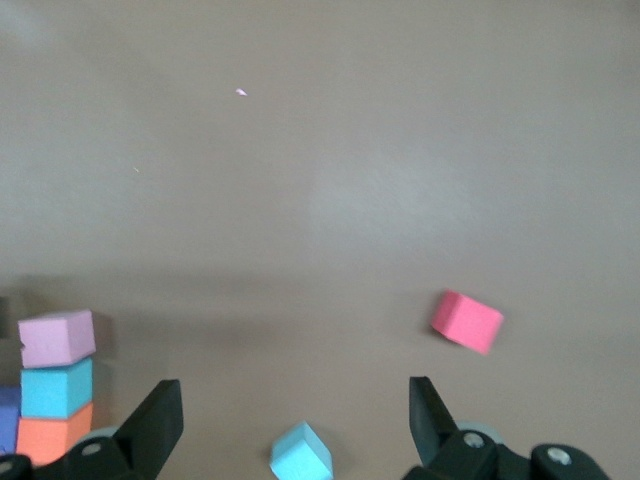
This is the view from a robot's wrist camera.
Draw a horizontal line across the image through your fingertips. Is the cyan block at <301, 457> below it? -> yes
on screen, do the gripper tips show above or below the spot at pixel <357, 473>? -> above
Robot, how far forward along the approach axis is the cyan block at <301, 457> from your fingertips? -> approx. 12.3 in
